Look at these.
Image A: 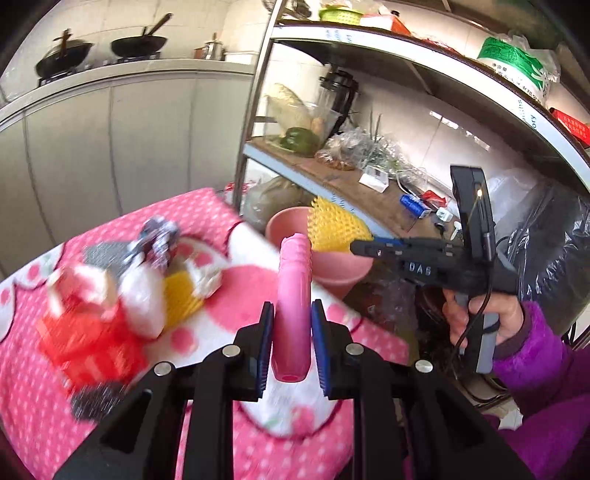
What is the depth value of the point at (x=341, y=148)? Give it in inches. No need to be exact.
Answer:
About 24 in
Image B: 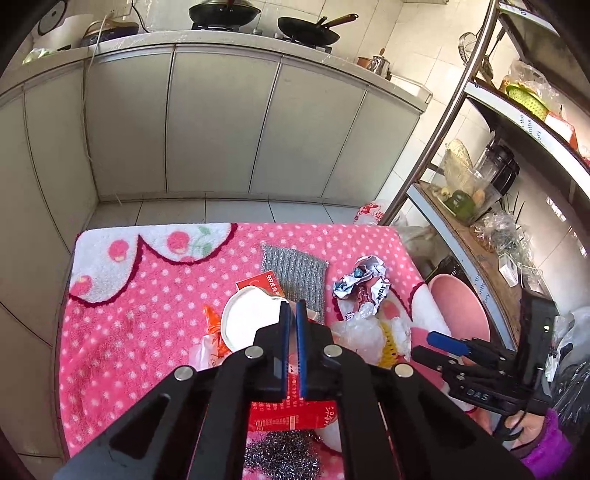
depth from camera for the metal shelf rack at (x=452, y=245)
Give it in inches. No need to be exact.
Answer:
About 20 in
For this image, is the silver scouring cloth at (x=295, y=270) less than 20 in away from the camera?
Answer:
Yes
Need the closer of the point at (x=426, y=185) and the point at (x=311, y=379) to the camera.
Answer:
The point at (x=311, y=379)
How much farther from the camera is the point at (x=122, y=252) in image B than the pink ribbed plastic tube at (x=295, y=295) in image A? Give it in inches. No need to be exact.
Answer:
3 in
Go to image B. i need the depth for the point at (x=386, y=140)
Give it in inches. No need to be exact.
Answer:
About 40 in
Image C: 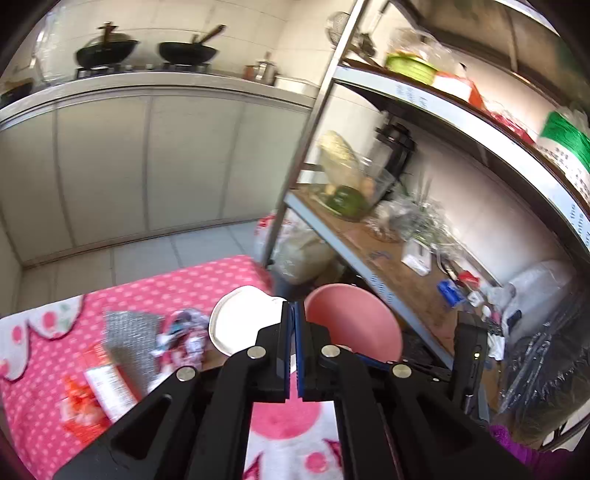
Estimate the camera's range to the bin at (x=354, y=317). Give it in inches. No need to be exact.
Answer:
About 21 in
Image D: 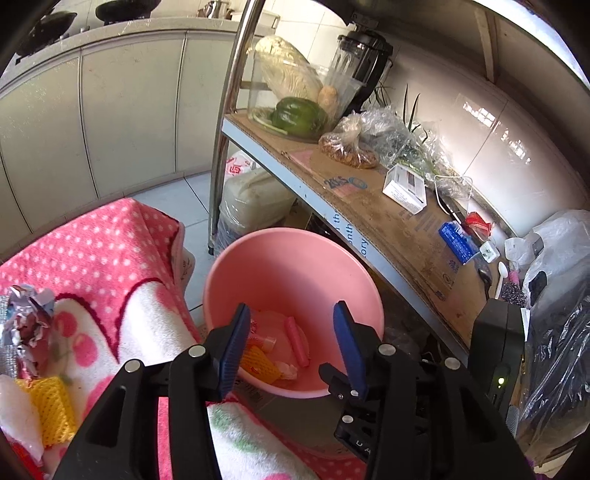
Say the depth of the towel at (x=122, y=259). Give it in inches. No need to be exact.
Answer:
About 7 in
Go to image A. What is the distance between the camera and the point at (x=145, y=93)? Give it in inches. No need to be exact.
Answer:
About 24 in
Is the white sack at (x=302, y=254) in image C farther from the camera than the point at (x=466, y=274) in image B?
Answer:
Yes
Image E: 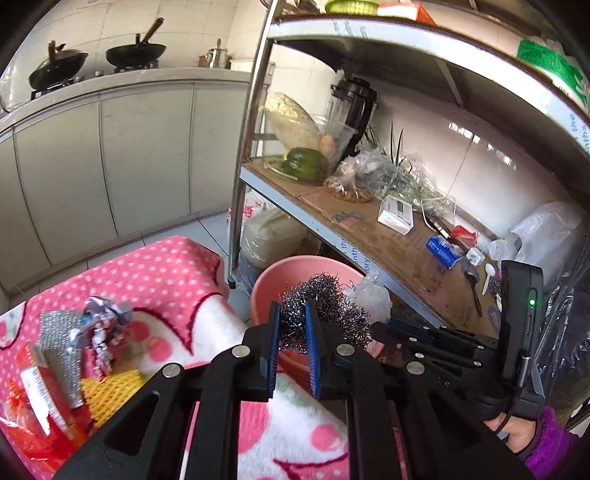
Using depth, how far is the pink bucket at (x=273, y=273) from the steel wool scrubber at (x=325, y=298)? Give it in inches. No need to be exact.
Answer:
About 10 in
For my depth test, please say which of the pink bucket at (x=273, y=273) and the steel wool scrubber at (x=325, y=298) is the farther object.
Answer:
The pink bucket
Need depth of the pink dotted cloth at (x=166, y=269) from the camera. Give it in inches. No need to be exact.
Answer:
About 11 in
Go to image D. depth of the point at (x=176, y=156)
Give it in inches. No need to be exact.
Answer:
About 34 in
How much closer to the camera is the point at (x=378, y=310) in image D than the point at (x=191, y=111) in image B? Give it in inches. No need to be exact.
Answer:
16 in
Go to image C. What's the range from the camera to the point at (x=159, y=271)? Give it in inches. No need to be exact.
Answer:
About 35 in
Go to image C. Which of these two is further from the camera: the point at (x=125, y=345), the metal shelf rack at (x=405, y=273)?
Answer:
The metal shelf rack at (x=405, y=273)
